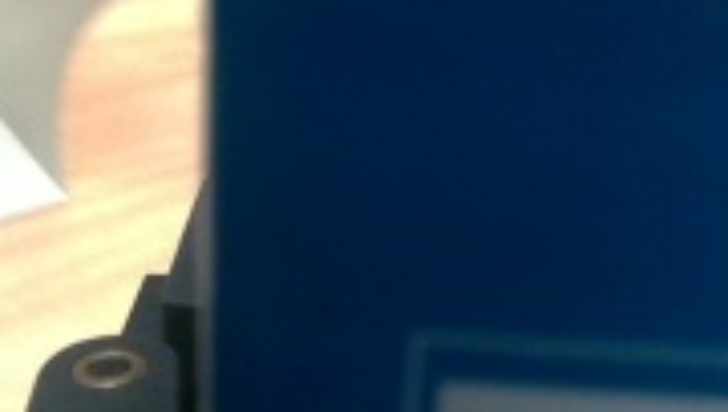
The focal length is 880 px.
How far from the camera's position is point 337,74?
50mm

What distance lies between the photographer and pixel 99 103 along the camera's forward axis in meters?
0.445

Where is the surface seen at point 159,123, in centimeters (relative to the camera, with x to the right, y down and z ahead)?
(-10.9, -4.4, 45.9)

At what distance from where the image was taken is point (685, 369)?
55 millimetres

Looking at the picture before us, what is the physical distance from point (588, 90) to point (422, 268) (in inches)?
0.57

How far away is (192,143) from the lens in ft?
1.521

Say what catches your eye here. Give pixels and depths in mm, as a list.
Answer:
- blue cover (677,195): 51 mm

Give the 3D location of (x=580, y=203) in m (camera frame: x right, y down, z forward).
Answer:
(0.013, 0.000, 0.052)

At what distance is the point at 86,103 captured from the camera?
0.440m

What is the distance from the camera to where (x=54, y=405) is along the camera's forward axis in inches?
2.83

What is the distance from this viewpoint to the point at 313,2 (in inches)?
1.92

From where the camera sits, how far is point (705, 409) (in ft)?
0.184

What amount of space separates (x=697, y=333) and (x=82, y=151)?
1.292 ft
